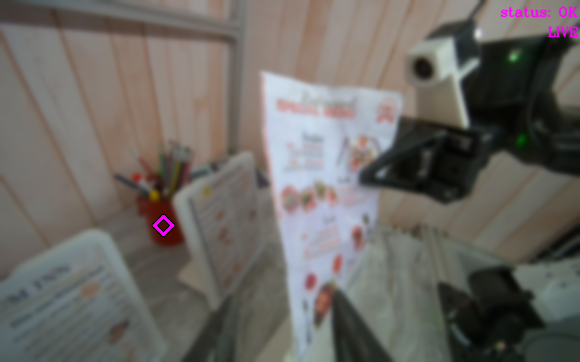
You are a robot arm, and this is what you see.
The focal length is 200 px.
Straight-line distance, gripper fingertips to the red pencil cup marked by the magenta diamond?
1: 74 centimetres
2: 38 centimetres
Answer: 2
